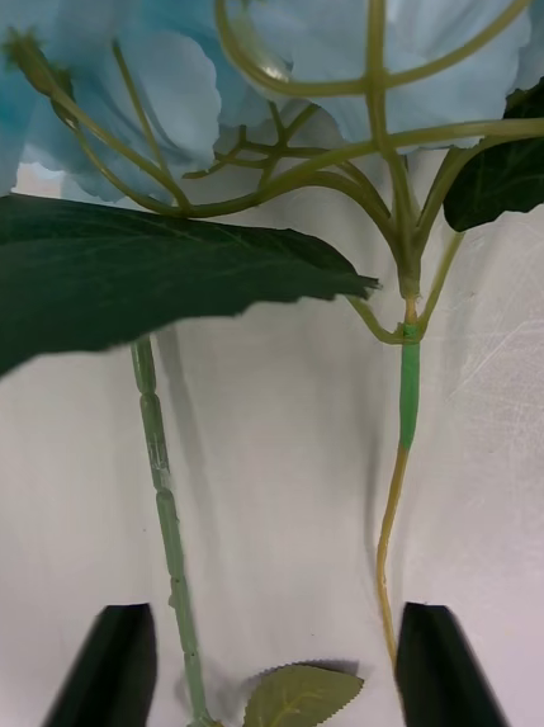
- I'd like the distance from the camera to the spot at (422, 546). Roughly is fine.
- 15 cm
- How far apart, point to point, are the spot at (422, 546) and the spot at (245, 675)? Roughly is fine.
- 10 cm
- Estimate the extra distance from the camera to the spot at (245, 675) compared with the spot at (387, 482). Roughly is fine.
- 5 cm
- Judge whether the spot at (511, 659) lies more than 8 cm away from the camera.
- yes
